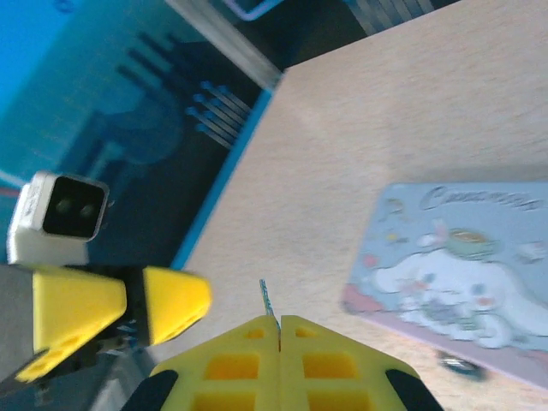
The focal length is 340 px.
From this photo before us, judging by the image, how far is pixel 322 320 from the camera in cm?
39.6

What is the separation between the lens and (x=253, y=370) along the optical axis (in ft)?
0.24

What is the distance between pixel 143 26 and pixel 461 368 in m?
0.80

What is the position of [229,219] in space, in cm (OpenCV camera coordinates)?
(-9.3, 2.1, 67.6)

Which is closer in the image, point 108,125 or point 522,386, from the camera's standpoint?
point 522,386

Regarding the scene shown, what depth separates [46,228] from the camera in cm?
21.4

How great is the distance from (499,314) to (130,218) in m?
0.69

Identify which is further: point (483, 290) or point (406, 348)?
point (406, 348)

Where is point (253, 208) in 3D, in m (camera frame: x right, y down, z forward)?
(-0.040, -0.001, 0.627)

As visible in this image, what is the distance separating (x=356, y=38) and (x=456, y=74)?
285mm

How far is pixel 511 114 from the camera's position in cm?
34.7

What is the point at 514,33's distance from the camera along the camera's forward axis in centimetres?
39.2

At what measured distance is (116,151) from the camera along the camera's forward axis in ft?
2.29

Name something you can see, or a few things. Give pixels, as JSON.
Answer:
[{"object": "key", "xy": [266, 299]}]

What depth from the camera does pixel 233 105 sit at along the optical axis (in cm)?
84.3

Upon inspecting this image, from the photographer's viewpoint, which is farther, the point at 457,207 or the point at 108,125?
the point at 108,125

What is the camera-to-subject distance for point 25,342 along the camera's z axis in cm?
14.4

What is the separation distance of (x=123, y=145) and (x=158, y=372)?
726mm
